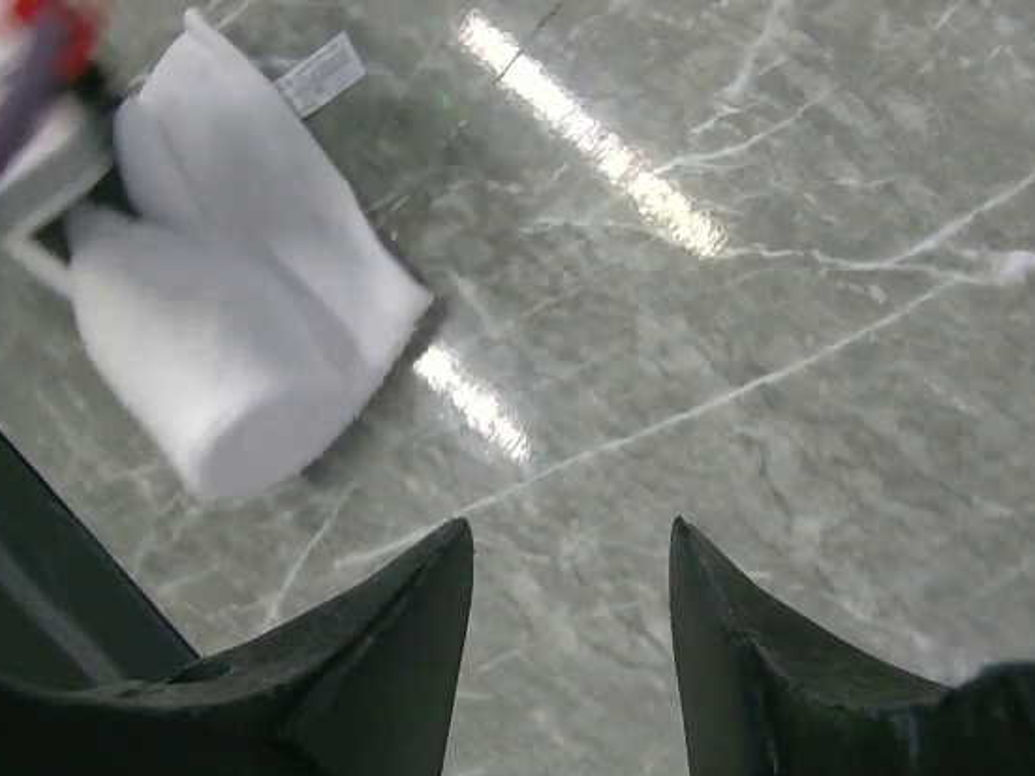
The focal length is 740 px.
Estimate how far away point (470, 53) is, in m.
0.351
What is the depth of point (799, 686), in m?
0.070
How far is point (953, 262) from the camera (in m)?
0.312
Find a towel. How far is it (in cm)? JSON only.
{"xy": [241, 329], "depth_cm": 32.9}
